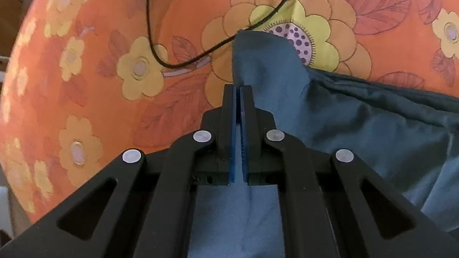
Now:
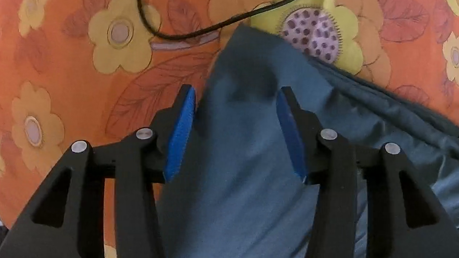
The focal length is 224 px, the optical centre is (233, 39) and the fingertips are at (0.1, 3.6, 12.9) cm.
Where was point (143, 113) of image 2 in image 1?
[160, 126]
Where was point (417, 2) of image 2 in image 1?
out of view
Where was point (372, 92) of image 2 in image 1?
[349, 84]
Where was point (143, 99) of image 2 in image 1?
[159, 115]
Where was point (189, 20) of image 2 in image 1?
[188, 51]
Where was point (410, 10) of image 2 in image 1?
[386, 1]
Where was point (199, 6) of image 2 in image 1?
[194, 40]
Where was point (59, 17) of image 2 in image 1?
[93, 63]
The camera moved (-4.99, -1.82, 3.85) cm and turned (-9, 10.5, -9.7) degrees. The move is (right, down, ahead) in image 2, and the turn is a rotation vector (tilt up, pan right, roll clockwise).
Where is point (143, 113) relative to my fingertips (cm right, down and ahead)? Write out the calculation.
In image 1: (160, 126)
Lens distortion: large, but it has little effect on this depth
With the camera's turn undone = (160, 126) rotated by (9, -10.5, 9.7) degrees = (104, 76)
Parallax in x = 104 − 143 = -39 px
Pixels from centre = 104 − 233 = -129 px
Depth = (focal length × move right − pixels from centre × move ahead) ÷ parallax = (224 × (-4.99) − (-129) × 3.85) ÷ (-39) = (-1117.76 − (-496.65)) ÷ (-39) = -621.11 ÷ (-39) = 15.9 cm
Right of the camera ≈ -7.2 cm
Down from the camera ≈ 5.9 cm
From the fingertips = (right, down, depth) − fingertips = (-7.2, 5.9, 15.9) − (0.1, 3.6, 12.9) = (-7.3, 2.3, 3.0) cm
Between the fingers? no
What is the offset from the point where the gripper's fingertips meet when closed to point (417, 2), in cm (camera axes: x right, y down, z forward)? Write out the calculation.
In image 1: out of view, so can't triangulate
Depth ≈ 17.6 cm
Right of the camera ≈ 19.6 cm
Down from the camera ≈ -3.9 cm
From the fingertips = (right, down, depth) − fingertips = (19.6, -3.9, 17.6) − (0.1, 3.6, 12.9) = (19.5, -7.5, 4.7) cm
Between the fingers? no
